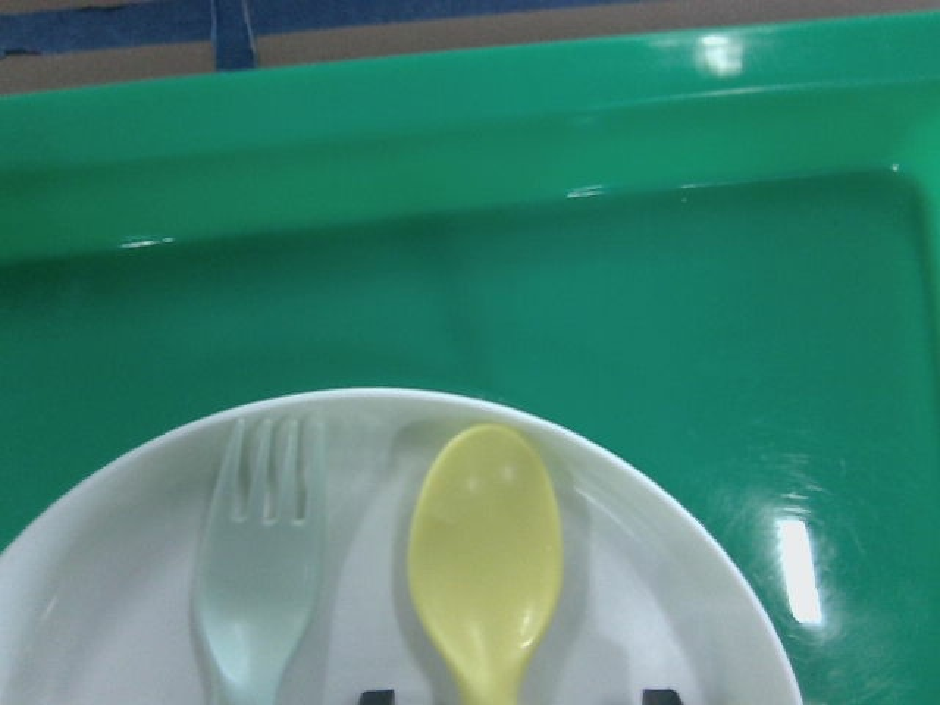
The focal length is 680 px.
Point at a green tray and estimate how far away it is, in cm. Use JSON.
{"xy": [588, 294], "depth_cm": 16.2}
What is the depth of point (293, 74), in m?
0.126
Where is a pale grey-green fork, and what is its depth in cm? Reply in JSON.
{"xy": [262, 575], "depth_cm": 15.4}
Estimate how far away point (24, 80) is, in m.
0.155
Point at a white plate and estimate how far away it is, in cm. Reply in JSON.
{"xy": [134, 589], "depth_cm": 15.5}
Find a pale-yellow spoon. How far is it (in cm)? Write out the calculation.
Pixel: (485, 551)
Endpoints: (407, 564), (563, 564)
Apparent span = 563 - 407 = 156 px
Actual span ~ 3.5 cm
Distance = focal length * actual span / apparent span = 680 * 3.5 / 156 = 15.3 cm
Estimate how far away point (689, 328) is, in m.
0.164
